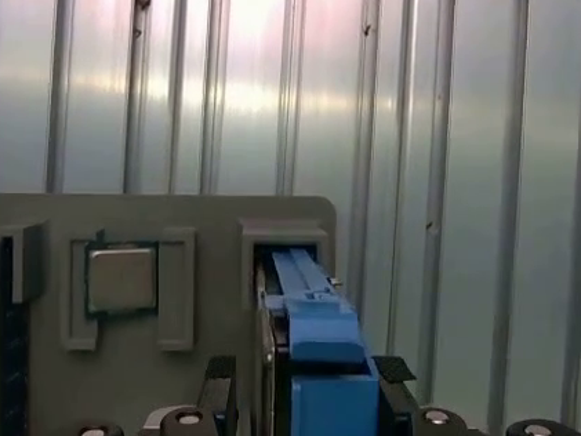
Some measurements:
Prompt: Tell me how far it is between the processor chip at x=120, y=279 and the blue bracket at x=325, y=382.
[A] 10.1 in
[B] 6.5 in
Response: B

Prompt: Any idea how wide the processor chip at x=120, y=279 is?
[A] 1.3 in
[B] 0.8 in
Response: A

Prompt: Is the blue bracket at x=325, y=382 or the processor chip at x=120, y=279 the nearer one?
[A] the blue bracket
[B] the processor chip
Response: A

